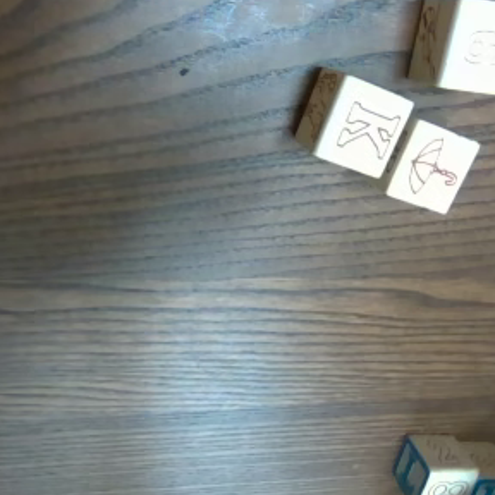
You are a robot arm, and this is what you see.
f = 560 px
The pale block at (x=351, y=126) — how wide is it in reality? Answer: Maybe 0.035 meters.
